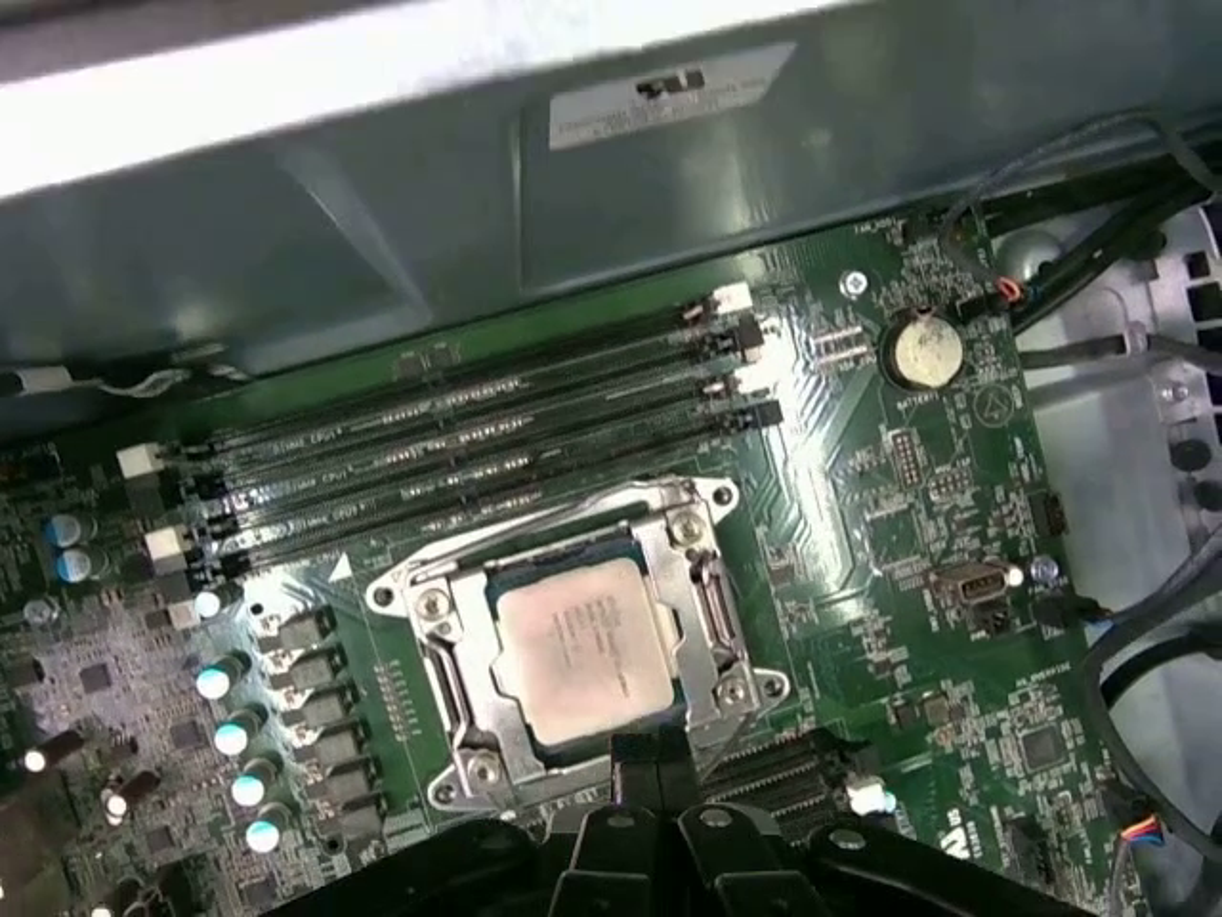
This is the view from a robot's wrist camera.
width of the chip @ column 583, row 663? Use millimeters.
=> Approx. 44 mm
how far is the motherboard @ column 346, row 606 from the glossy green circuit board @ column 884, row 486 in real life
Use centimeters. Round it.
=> Approx. 15 cm
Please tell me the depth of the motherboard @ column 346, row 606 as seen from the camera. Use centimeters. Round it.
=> Approx. 20 cm
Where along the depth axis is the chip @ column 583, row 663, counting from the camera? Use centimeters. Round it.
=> Approx. 20 cm
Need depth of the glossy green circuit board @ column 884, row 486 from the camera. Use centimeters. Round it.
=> Approx. 21 cm
